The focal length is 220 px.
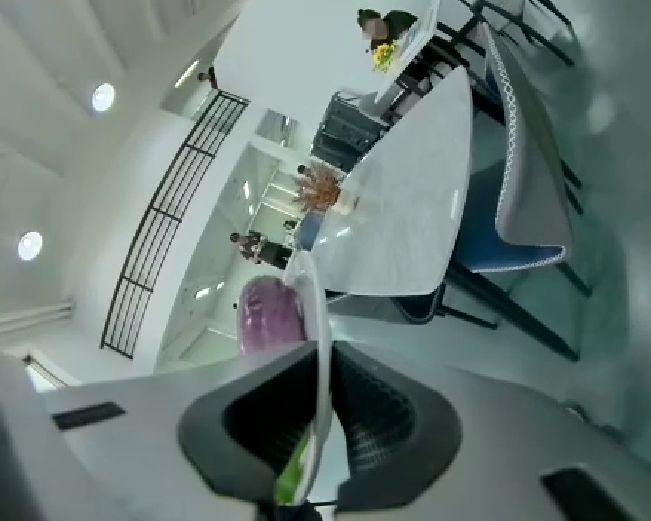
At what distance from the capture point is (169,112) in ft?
13.237

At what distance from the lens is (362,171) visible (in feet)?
3.262

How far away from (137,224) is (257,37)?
431.9 cm

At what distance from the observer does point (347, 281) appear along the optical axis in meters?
0.688

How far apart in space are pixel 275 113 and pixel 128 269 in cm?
499.5

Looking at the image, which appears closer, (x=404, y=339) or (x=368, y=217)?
(x=368, y=217)

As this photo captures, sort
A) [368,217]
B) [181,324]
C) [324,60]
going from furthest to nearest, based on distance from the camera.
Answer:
[181,324] → [324,60] → [368,217]

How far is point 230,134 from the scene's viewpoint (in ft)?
14.272

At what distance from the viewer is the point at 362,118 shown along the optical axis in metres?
3.167

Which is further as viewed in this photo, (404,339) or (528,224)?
(404,339)

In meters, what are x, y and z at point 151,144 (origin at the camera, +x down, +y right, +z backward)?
(-2.514, -3.961, -3.918)

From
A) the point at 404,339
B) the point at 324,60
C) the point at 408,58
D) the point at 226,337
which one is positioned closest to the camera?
the point at 408,58

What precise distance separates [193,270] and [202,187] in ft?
5.913

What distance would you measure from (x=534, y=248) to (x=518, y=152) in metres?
0.351

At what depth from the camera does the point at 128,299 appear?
3880mm

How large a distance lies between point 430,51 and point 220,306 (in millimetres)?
6941

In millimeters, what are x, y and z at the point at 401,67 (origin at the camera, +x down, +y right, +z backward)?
(-1145, 452, -1011)

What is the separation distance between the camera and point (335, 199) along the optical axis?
0.883m

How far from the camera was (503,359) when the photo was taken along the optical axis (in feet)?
2.527

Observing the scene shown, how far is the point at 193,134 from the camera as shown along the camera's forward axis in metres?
4.213

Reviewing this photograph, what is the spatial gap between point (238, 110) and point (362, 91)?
3205mm

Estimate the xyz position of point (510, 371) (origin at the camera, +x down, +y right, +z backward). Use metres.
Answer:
(0.478, 0.753, -0.719)

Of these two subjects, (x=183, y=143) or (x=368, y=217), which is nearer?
(x=368, y=217)
